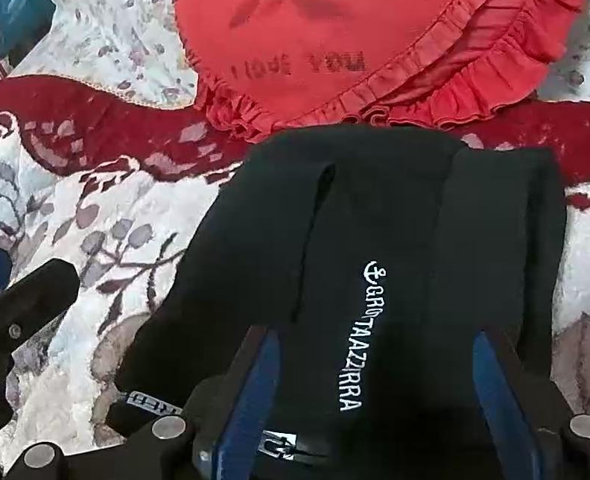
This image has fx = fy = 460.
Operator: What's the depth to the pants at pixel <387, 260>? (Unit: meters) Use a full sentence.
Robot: The pants at pixel <387, 260> lies at roughly 0.189 m from the camera.
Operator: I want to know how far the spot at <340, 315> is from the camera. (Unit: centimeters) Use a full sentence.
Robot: The spot at <340, 315> lies at roughly 18.7 cm from the camera.
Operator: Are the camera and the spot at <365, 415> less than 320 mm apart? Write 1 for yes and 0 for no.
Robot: 1
